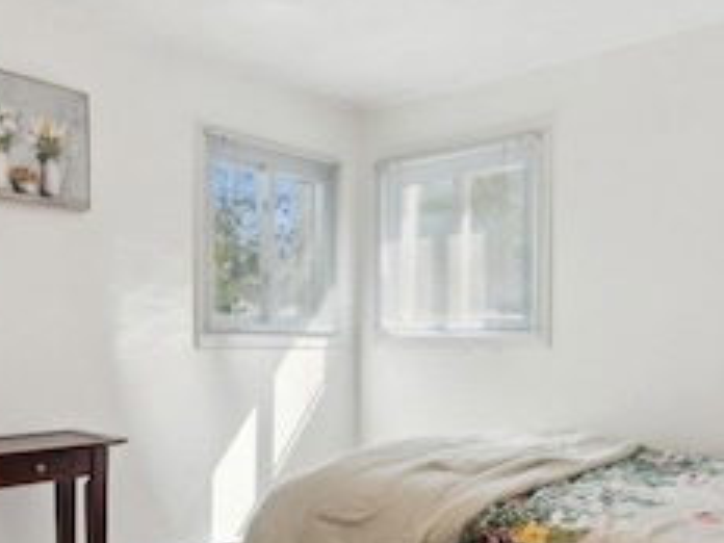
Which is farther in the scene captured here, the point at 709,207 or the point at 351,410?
the point at 351,410

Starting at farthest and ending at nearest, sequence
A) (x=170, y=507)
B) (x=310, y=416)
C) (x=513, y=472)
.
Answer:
1. (x=310, y=416)
2. (x=170, y=507)
3. (x=513, y=472)

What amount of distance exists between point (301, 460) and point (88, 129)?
1.90m

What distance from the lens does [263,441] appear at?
12.1 feet

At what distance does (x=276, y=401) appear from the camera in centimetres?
375

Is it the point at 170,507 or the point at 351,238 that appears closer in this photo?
the point at 170,507

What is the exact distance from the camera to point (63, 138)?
2.93 m

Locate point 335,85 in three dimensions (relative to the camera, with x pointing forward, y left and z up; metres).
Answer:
(3.96, 0.16, 0.89)

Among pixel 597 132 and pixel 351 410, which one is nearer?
pixel 597 132

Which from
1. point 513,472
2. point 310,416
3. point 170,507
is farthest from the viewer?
point 310,416

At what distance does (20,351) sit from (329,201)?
6.20 feet

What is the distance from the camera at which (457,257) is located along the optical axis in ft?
12.9

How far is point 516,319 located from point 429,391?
598 millimetres

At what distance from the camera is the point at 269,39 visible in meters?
3.33

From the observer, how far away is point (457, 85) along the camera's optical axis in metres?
3.98

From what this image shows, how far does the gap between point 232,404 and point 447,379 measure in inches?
43.1

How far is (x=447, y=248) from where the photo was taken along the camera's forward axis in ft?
13.0

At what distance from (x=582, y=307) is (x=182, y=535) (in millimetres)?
2029

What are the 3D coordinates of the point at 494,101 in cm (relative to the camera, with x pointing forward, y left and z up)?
(386, -60, 78)

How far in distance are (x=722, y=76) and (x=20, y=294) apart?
283 cm

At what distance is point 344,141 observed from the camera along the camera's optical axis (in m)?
4.24

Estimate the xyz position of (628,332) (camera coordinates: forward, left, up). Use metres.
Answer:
(3.38, -1.11, -0.28)

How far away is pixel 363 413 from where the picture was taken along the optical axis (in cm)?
422
